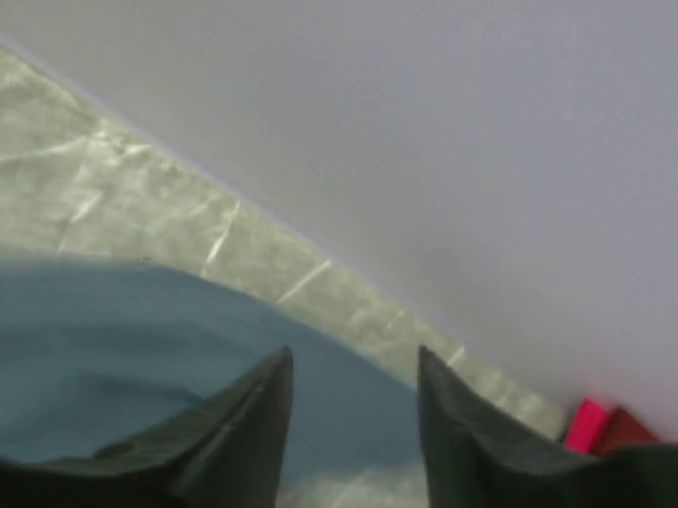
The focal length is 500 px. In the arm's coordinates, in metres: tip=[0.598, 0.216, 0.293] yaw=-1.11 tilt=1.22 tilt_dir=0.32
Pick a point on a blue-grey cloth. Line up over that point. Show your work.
Blue-grey cloth: at (78, 356)
Spot straight below the gripper: (246, 422)
Gap right in the image ≈ -0.122 m
Gap up in the image ≈ 0.042 m
Image right, in the arm's axes = (cos(yaw), sin(yaw)) = (cos(-1.11), sin(-1.11)) = (0.445, -0.896)
Image up, in the arm's axes = (-sin(yaw), cos(yaw)) = (0.896, 0.445)
Move = gap right · image right + gap up · image up = -0.122 · (0.445, -0.896) + 0.042 · (0.896, 0.445) = (-0.017, 0.128) m
Goal = tip + move = (0.598, 0.216) + (-0.017, 0.128) = (0.581, 0.344) m
Distance to move = √((-0.017)² + 0.128²) = 0.129 m
Lined up already (within 0.02 m)? 0.129 ≥ 0.02, so no
